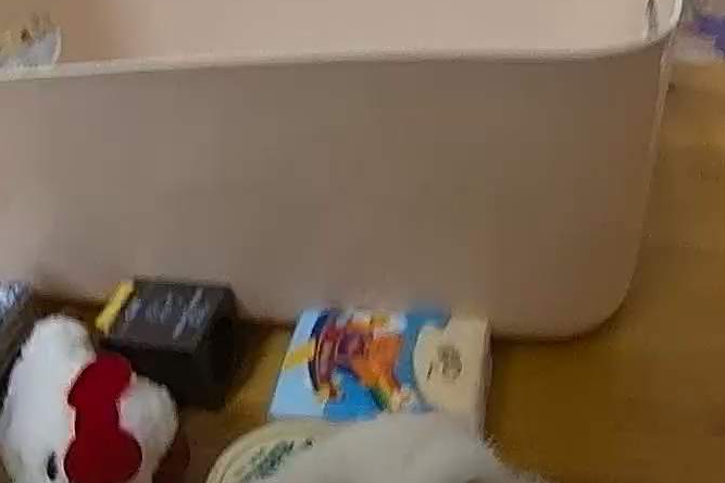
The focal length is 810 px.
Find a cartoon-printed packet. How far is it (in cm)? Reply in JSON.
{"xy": [383, 363], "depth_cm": 25.7}
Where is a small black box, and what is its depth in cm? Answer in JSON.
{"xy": [177, 327], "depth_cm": 26.5}
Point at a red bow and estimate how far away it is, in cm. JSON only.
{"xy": [88, 426], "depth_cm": 21.1}
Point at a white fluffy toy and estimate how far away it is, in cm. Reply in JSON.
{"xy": [387, 461], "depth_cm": 14.5}
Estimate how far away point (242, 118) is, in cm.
22.2
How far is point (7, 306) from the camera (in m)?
0.301
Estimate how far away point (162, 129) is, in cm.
23.1
